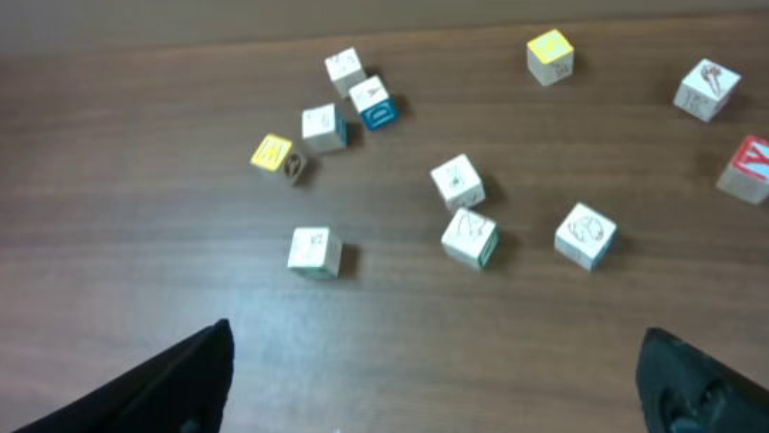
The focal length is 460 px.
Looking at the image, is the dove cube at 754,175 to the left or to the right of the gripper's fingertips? right
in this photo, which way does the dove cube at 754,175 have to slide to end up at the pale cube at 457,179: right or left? left
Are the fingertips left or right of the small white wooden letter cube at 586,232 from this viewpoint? left
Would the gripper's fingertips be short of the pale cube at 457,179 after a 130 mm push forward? yes
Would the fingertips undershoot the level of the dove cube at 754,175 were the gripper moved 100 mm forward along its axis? yes
